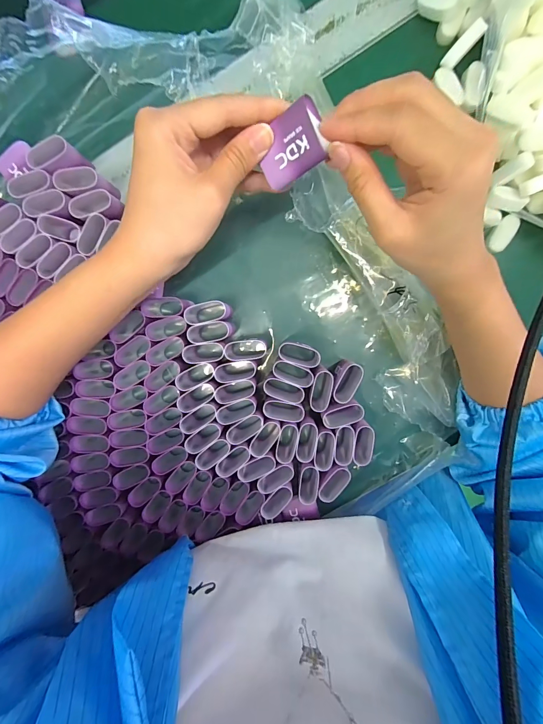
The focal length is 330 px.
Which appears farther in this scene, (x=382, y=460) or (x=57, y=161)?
(x=382, y=460)

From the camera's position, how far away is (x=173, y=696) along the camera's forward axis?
153mm

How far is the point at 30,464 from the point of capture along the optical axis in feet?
0.764

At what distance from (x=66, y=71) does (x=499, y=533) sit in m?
0.427

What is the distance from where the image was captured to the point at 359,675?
18.1 cm

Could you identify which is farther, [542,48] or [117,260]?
[542,48]

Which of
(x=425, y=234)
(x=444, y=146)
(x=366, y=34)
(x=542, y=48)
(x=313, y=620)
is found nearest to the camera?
(x=444, y=146)

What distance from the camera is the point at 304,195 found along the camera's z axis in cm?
26.0

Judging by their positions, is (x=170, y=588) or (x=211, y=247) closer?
(x=170, y=588)

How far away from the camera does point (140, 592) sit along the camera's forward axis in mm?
198

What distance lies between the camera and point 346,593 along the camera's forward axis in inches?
8.78

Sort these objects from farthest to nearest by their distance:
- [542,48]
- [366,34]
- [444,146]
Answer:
[366,34] > [542,48] > [444,146]

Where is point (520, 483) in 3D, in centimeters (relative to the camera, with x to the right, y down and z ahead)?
(18.8, 9.2, 24.7)

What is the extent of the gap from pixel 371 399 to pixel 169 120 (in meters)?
0.262

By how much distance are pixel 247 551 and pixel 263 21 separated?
1.275 feet

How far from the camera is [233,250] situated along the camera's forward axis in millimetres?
300

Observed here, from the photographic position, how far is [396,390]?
302 mm

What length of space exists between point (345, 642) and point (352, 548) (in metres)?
0.061

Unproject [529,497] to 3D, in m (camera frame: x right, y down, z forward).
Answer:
(0.190, 0.100, 0.241)

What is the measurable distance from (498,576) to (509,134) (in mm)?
306

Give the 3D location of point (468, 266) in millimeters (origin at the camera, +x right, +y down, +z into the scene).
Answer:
(123, -60, 204)

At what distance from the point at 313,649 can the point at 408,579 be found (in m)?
0.073

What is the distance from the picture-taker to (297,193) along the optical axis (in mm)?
258
